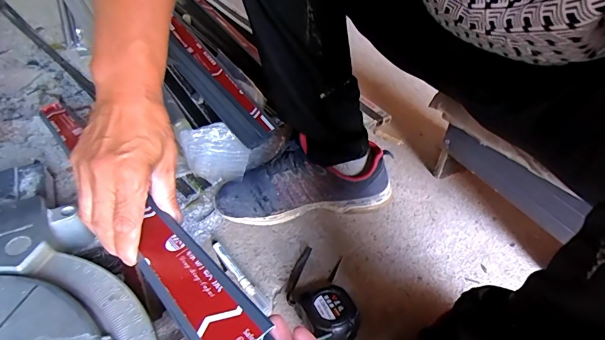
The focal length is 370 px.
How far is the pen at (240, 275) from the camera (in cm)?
52.0
